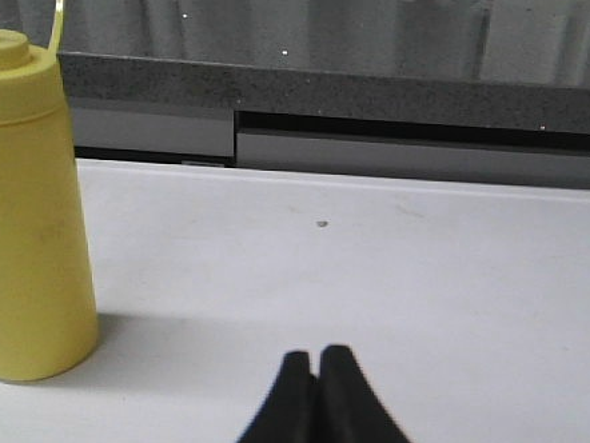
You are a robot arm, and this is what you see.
Seen from the camera, which is farther off, the spot at (566,96) or the spot at (539,359)? Use a full sentence.
Comparing how far the spot at (566,96) and the spot at (539,359) are from the camera, the farther is the spot at (566,96).
What's the camera depth reading for the spot at (246,274)? No need to be exact. Use a full sentence.
From the viewpoint of this photo, the spot at (246,274) is 18 inches away.
Please estimate how far the spot at (566,96) lies from the spot at (539,359). No need to be exact. Use a full sentence.
Taking depth into account, the spot at (566,96) and the spot at (539,359) are 10 inches apart.
Does the spot at (11,435) or the spot at (130,48) sit farther from the camera? Use a full sentence.
Comparing how far the spot at (11,435) and the spot at (130,48) are from the camera, the farther is the spot at (130,48).
Depth estimate for the spot at (473,178), please. No need to be exact. Use a full sentence.
Along the camera's viewing axis, the spot at (473,178) is 23 inches out.
Quick one: depth of the spot at (243,166)? No need to be exact. Use a full sentence.
From the lens, the spot at (243,166) is about 24 inches away.
